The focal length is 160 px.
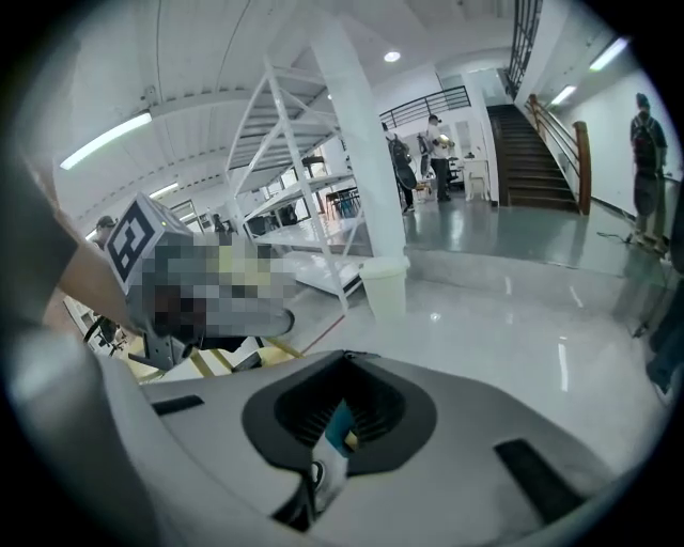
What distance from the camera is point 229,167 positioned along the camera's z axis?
185.0 cm

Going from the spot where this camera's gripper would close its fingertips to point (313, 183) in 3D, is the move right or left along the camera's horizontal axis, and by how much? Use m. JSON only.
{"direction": "left", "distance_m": 0.201}

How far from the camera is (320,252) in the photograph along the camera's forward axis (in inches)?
94.90

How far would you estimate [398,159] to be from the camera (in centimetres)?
228.9

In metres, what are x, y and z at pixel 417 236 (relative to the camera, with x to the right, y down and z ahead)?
(0.766, -0.325, 1.548)

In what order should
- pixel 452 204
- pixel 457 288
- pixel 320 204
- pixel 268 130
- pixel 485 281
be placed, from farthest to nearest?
pixel 320 204, pixel 452 204, pixel 268 130, pixel 457 288, pixel 485 281

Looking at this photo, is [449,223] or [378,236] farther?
[449,223]

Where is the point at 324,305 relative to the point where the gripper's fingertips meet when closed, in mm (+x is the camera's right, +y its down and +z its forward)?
(-165, 296, 1397)

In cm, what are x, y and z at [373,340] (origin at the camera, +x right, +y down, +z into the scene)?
(20.4, 47.2, 99.4)

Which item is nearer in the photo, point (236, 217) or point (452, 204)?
point (452, 204)

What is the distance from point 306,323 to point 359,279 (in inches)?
24.58

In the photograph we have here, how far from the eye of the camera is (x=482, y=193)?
7.746ft

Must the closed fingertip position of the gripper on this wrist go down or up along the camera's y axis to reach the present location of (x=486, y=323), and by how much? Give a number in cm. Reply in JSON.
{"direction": "down", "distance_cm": 29.7}

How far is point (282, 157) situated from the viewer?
1.440m

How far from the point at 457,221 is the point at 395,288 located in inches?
54.30

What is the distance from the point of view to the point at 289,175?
5.988 meters

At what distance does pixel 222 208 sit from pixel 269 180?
11.515 ft

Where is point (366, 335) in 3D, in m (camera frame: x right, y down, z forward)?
(0.161, 0.462, 1.046)

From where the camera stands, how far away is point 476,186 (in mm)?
2415

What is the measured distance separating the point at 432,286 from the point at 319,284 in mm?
1029

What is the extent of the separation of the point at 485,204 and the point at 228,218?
6510 millimetres

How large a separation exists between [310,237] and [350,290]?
56.3 centimetres

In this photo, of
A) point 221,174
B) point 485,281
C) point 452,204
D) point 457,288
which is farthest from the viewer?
point 221,174

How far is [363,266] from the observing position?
1.056m

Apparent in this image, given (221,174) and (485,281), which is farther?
(221,174)

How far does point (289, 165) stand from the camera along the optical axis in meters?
1.782

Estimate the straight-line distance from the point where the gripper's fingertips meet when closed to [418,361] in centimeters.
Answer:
91.1
